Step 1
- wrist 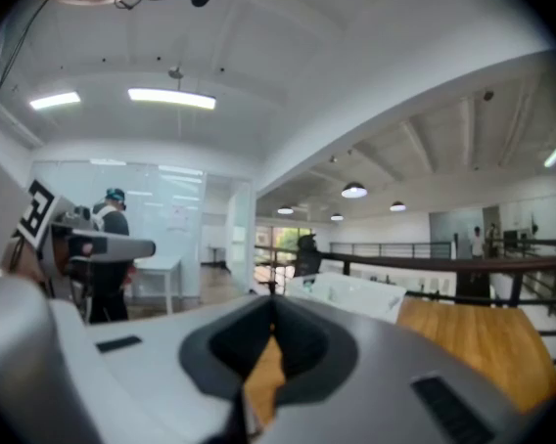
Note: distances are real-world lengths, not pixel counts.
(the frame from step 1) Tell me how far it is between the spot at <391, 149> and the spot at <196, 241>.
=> 5.75 meters
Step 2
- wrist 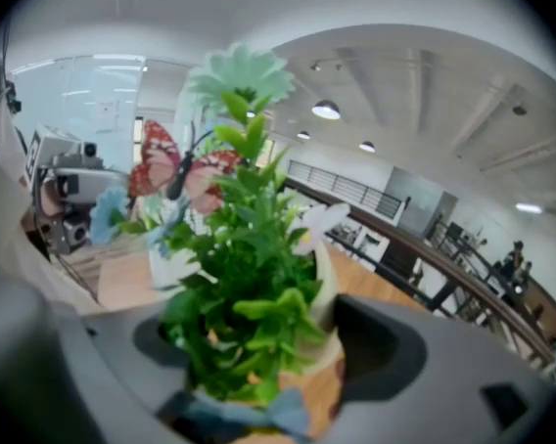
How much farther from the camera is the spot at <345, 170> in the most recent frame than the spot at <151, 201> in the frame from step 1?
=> 4.34 meters
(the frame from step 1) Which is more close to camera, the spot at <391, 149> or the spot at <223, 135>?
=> The spot at <223, 135>
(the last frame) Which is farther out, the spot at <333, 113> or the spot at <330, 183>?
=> The spot at <330, 183>
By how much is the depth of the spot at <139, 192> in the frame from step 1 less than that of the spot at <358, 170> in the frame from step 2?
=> 4.09 meters
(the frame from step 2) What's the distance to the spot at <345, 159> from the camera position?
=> 6.42 meters
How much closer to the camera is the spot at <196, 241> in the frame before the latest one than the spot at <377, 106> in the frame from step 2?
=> 0.95 meters
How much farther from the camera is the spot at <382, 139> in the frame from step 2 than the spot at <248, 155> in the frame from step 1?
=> 1.69 meters
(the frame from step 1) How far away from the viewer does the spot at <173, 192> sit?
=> 2.40 meters
